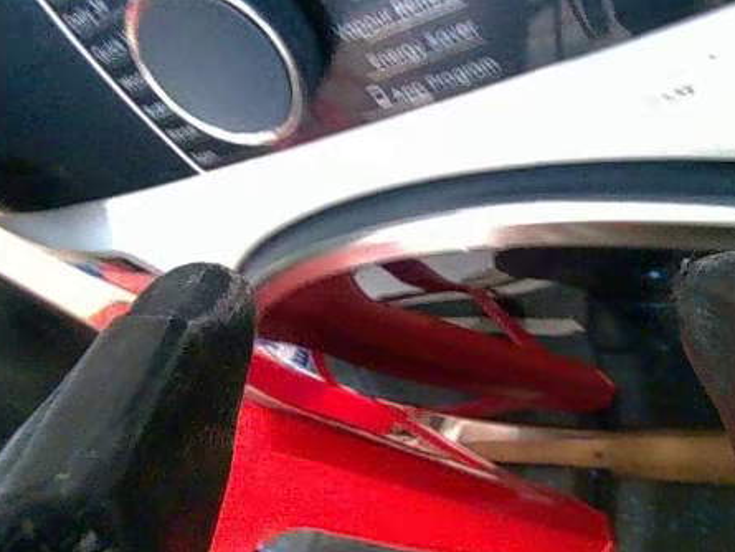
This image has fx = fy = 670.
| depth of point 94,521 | 2.3 inches. |
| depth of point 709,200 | 6.0 inches. |
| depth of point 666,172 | 6.3 inches. |
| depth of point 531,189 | 6.9 inches. |
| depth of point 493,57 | 6.1 inches. |
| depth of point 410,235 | 8.0 inches. |
